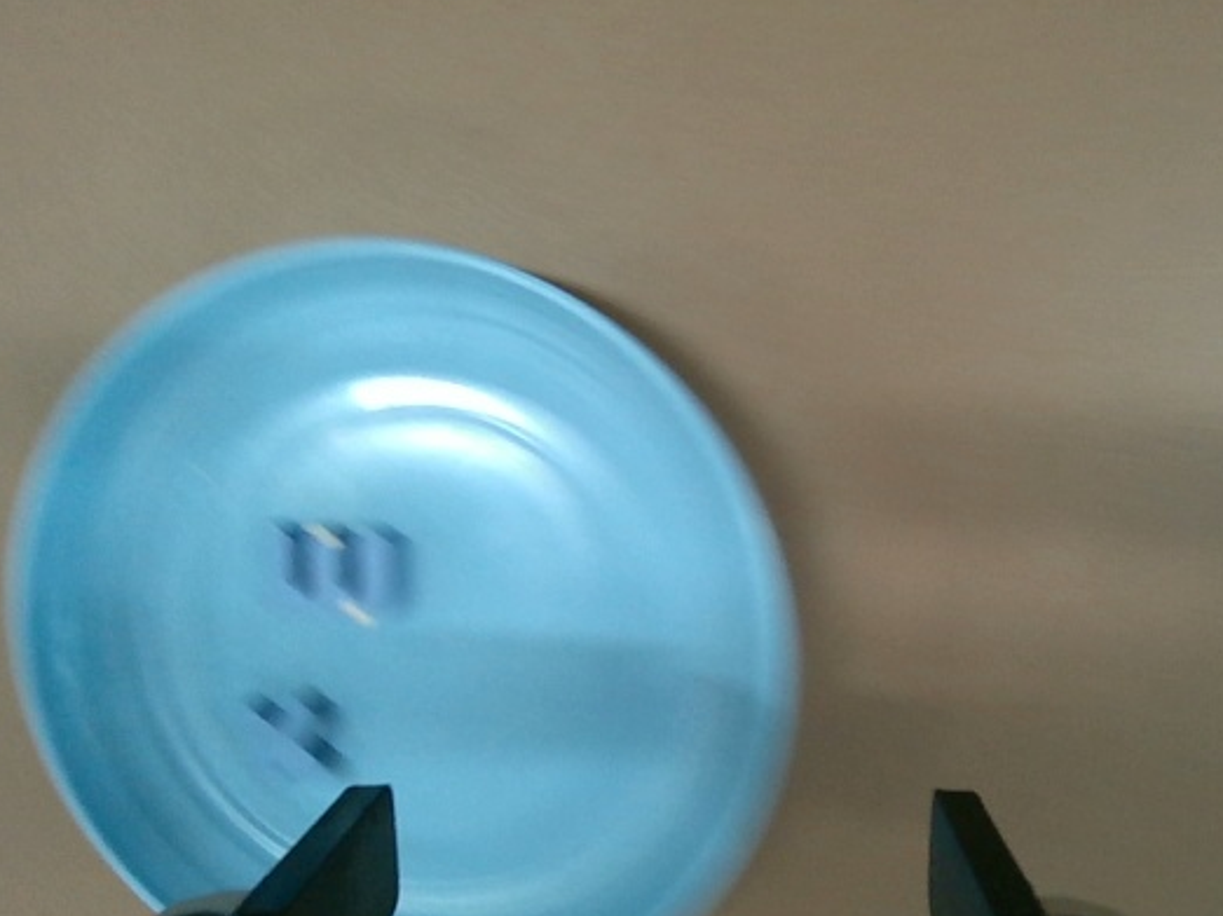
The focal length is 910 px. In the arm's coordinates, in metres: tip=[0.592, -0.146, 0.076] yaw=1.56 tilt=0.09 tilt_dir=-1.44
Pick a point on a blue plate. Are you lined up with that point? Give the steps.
Blue plate: at (551, 514)
Spot straight below the gripper: (702, 713)
Error right in the picture ≈ -0.040 m
Error up in the picture ≈ 0.051 m
Picture right, in the arm's axes = (cos(yaw), sin(yaw)) = (cos(1.56), sin(1.56)) = (0.011, 1.000)
Picture up, in the arm's axes = (-sin(yaw), cos(yaw)) = (-1.000, 0.011)
Move = error right · picture right + error up · picture up = -0.040 · (0.011, 1.000) + 0.051 · (-1.000, 0.011) = (-0.051, -0.039) m
Target = tip + move = (0.592, -0.146) + (-0.051, -0.039) = (0.541, -0.185) m
Distance to move = √((-0.051)² + (-0.039)²) = 0.064 m
Lined up (within 0.02 m)? 0.064 ≥ 0.02, so no
